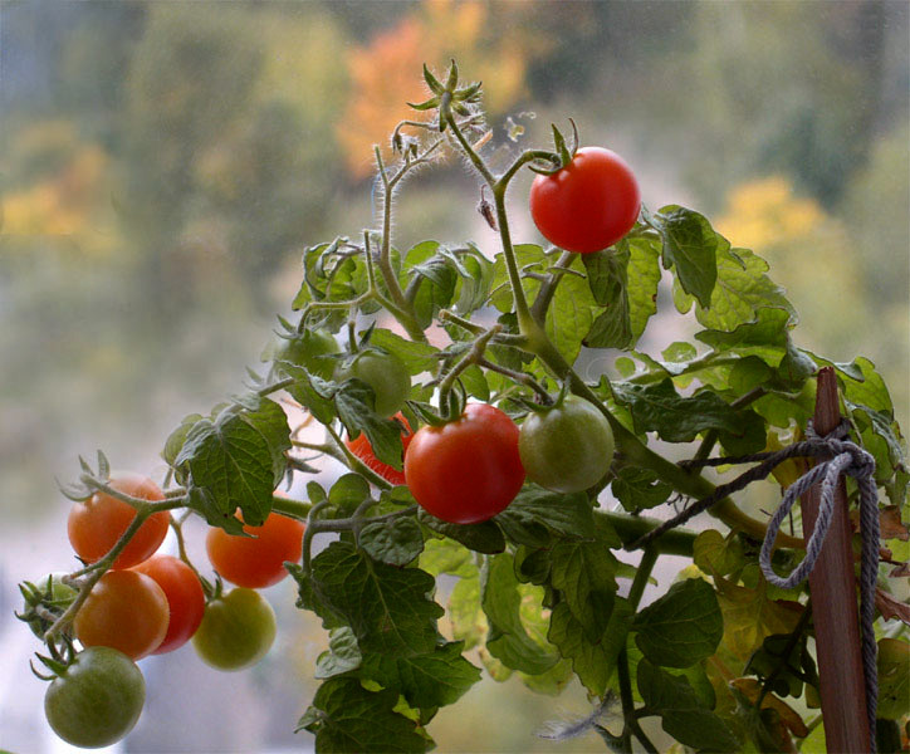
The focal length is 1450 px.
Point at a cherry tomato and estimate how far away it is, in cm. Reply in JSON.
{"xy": [465, 465], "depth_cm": 36.6}
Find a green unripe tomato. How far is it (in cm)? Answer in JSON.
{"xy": [566, 446], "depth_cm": 36.2}
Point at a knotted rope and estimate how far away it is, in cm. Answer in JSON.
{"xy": [828, 478], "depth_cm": 38.2}
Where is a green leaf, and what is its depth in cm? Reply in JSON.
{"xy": [690, 415], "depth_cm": 41.1}
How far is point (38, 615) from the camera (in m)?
0.41
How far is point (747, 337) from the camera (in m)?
0.43
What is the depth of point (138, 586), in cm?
40.7
